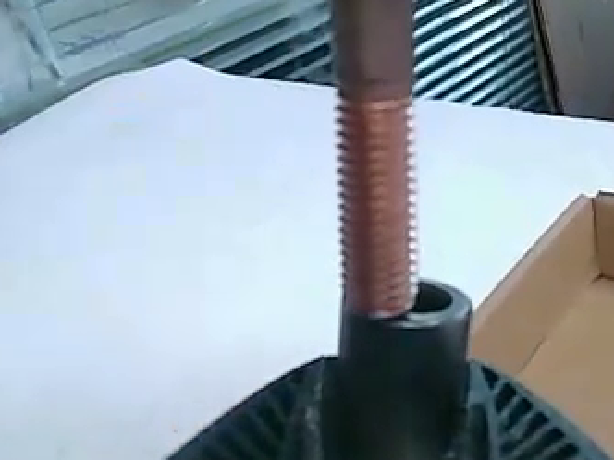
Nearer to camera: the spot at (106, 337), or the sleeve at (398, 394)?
sleeve at (398, 394)

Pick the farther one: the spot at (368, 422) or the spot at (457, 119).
spot at (457, 119)

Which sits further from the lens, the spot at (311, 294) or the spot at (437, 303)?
spot at (311, 294)

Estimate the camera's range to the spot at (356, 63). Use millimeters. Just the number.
114

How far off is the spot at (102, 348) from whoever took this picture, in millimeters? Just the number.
416

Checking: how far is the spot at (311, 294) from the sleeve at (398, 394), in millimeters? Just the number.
303

